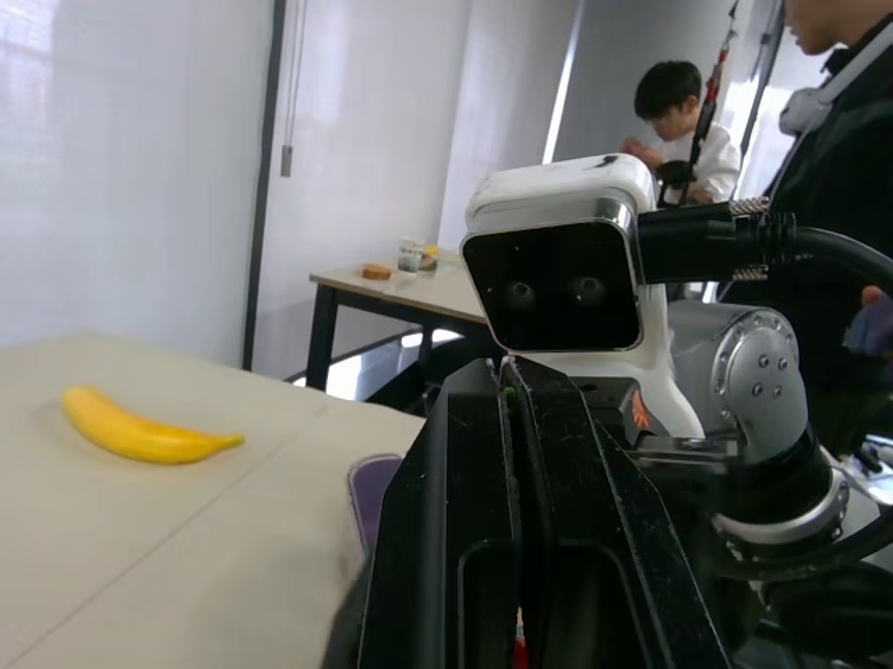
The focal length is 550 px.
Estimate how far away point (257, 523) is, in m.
0.434
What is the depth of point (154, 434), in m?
0.487
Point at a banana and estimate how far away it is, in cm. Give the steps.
Position in the image: (122, 432)
Endpoints: (63, 408), (211, 455)
Size in the image = sqrt((211 - 63)^2 + (455 - 408)^2) = 155 px
Actual size: about 15.0 cm
Depth = focal length * actual size / size in the image = 550 * 15.0 / 155 = 53.2 cm
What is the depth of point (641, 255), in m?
0.134
